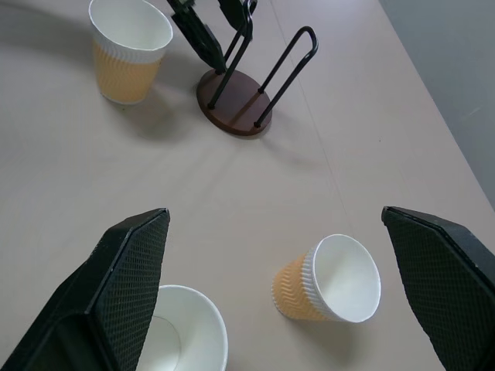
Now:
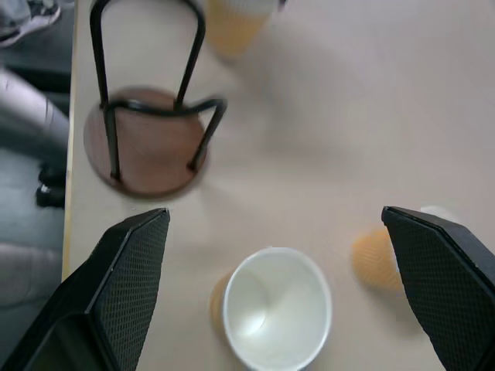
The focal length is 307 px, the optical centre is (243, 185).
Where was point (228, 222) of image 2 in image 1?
hidden
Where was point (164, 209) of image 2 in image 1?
on the gripper
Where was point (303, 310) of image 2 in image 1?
[205, 352]
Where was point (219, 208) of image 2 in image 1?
hidden
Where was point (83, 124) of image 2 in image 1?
out of view
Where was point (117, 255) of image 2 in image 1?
on the gripper
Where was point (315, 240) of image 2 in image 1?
[235, 276]
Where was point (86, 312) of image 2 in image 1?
on the gripper
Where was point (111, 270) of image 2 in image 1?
on the gripper
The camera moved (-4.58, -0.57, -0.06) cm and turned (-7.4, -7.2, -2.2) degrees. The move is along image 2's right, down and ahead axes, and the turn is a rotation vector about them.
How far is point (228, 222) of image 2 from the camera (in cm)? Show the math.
Match in image 1: hidden, so can't triangulate
Estimated depth ~ 28.8 cm
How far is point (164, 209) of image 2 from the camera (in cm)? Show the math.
Match in image 1: it moves with the camera, so can't triangulate
Estimated depth ~ 9.9 cm
